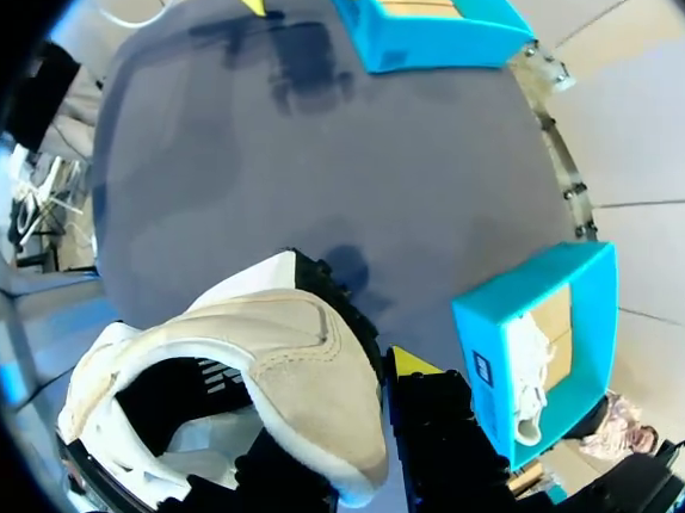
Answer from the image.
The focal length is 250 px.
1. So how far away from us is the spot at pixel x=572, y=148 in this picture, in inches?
Approx. 38.9 in.
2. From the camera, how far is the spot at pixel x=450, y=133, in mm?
Approx. 356 mm.
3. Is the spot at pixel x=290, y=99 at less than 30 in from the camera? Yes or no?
Yes.
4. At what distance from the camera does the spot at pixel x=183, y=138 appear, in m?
Approx. 0.344 m.
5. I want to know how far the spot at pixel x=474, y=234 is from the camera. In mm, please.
Approx. 367 mm.
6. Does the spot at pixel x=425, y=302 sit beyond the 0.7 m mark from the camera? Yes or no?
No.
